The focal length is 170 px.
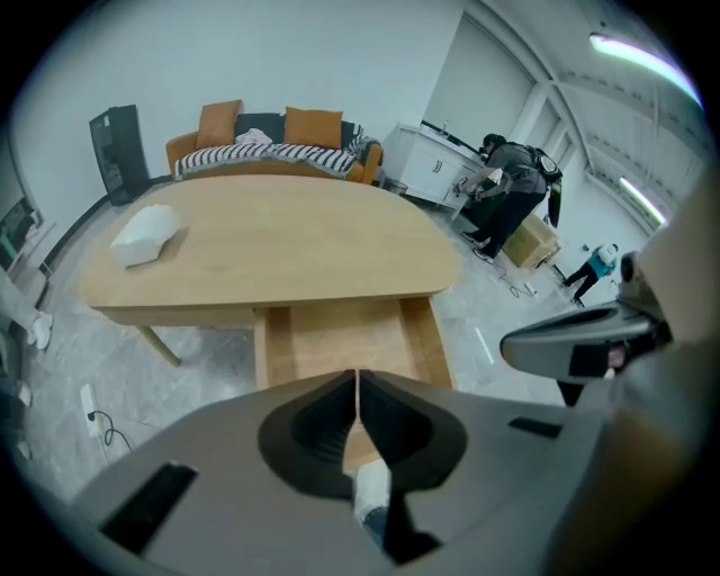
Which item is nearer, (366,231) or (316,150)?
(366,231)

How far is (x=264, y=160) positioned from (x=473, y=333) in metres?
1.800

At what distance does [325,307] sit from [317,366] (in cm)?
11.7

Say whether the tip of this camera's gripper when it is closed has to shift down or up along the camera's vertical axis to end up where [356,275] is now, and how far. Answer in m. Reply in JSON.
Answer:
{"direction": "up", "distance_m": 0.077}

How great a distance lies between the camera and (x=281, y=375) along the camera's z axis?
0.879ft

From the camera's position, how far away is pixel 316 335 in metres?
0.317

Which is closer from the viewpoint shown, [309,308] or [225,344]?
[309,308]

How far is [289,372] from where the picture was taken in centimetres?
27.4

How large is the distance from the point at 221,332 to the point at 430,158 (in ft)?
6.729

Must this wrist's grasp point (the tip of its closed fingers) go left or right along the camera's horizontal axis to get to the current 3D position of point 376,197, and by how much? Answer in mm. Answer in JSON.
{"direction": "right", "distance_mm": 55}

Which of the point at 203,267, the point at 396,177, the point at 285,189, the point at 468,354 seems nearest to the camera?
the point at 203,267

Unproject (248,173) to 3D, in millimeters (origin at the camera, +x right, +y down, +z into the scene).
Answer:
(-817, -868, 999)

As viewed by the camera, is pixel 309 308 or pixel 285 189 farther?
pixel 285 189

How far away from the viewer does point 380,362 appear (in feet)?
1.084

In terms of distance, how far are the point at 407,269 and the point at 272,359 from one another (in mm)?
303

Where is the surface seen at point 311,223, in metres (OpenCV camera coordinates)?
(-0.098, -0.140, 0.339)

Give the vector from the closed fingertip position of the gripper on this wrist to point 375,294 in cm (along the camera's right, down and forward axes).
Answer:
(2.0, -4.6, 15.5)

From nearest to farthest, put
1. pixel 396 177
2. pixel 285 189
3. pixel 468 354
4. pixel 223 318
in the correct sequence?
pixel 223 318
pixel 285 189
pixel 468 354
pixel 396 177

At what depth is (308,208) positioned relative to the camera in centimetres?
37.5

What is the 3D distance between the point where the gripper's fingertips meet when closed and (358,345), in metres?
0.231

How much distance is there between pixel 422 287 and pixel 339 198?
0.339 metres

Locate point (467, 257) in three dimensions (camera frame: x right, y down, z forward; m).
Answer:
(1.055, -0.312, 1.453)

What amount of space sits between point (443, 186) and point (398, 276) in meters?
1.900

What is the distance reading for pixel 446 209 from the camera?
84.34 inches

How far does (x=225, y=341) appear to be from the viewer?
22.92 inches

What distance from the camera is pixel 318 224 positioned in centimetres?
34.4

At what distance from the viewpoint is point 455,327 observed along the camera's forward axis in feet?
2.865
